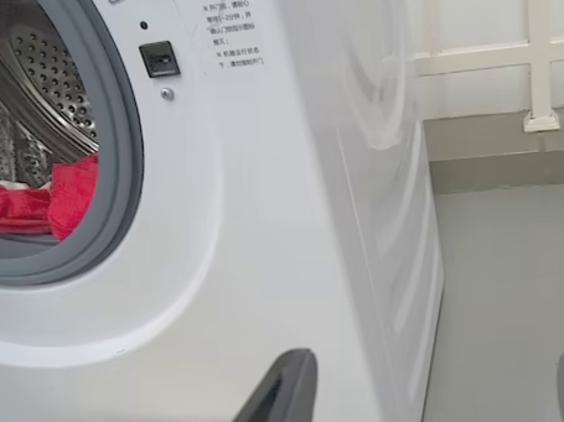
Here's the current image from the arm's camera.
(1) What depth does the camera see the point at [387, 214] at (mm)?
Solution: 557 mm
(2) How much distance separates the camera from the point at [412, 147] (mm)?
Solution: 690 mm
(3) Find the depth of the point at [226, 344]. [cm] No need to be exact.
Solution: 51 cm
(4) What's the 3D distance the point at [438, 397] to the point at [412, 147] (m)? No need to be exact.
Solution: 0.29 m
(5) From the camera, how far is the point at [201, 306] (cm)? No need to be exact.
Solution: 49 cm
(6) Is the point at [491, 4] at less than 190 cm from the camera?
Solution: yep
